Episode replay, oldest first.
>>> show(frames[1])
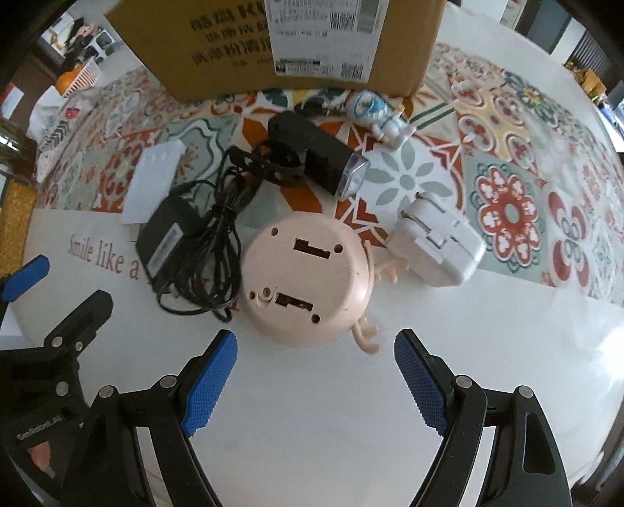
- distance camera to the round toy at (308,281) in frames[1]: 11.0 cm
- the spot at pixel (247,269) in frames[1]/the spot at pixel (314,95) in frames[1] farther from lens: the spot at pixel (314,95) in frames[1]
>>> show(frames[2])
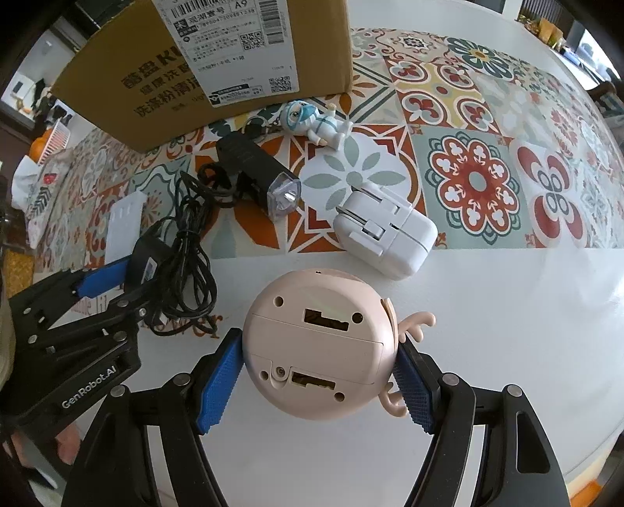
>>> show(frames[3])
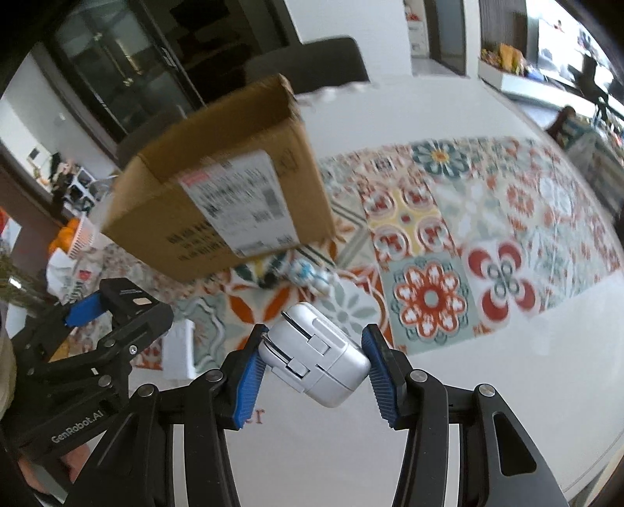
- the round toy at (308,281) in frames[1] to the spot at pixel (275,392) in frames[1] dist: 8.4 cm
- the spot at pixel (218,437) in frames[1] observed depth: 13.9 cm
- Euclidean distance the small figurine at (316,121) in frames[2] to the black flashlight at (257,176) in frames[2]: 5.9 cm
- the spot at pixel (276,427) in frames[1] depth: 13.6 cm
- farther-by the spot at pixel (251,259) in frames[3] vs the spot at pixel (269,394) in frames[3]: 6.5 cm
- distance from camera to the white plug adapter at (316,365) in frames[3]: 8.9 cm
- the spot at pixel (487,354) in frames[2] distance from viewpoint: 12.0 cm
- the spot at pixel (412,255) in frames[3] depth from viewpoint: 24.5 cm
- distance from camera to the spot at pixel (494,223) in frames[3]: 23.2 cm
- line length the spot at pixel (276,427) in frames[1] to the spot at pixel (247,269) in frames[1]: 11.0 cm
